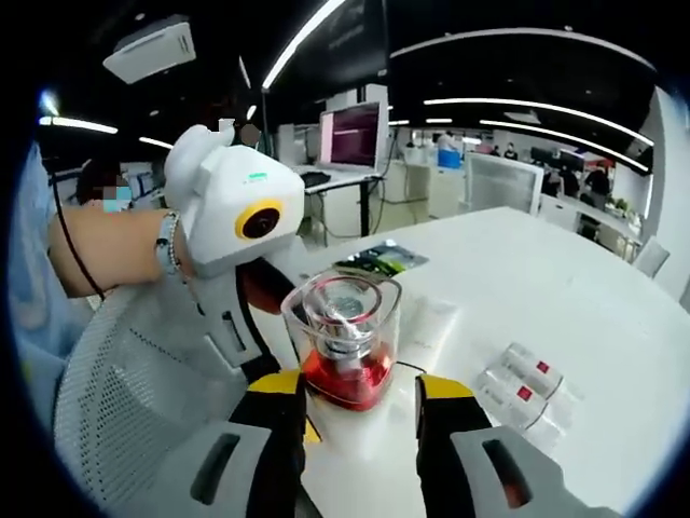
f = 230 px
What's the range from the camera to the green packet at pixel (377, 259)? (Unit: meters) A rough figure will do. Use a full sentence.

The green packet at pixel (377, 259) appears at a camera distance of 0.4 m.

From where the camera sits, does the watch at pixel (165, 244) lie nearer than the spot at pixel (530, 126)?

Yes.

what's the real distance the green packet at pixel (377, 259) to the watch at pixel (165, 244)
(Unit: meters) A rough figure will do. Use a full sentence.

Measured point to point, the green packet at pixel (377, 259) and the watch at pixel (165, 244) are 0.4 m apart.

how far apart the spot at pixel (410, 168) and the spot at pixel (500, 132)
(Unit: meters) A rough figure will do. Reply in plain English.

Straight-line distance, the spot at pixel (410, 168) to the spot at pixel (500, 132): 2.8 m.

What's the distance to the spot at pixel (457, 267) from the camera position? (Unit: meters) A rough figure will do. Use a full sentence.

The distance from the camera to the spot at pixel (457, 267) is 0.4 m.

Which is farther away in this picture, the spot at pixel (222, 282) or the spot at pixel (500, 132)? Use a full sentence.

From the camera's viewpoint, the farther of the spot at pixel (222, 282) and the spot at pixel (500, 132) is the spot at pixel (500, 132).

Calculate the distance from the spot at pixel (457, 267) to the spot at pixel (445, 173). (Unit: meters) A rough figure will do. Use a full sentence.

The distance separating the spot at pixel (457, 267) and the spot at pixel (445, 173) is roughly 2.6 m.

